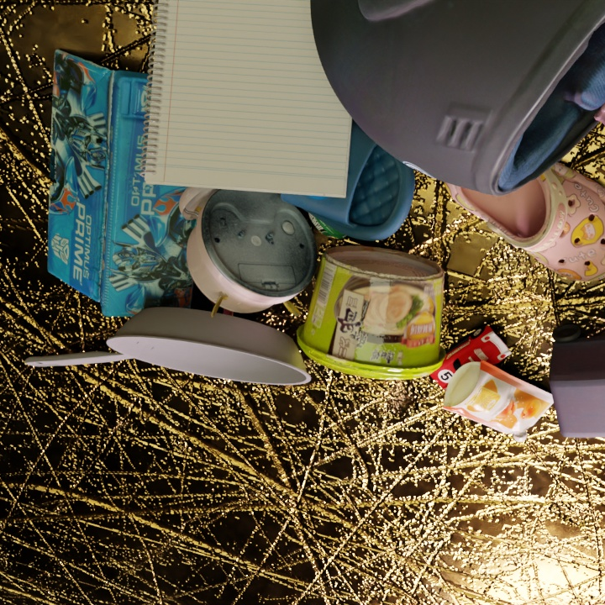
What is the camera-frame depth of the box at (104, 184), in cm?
75.0
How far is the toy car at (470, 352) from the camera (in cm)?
81.7
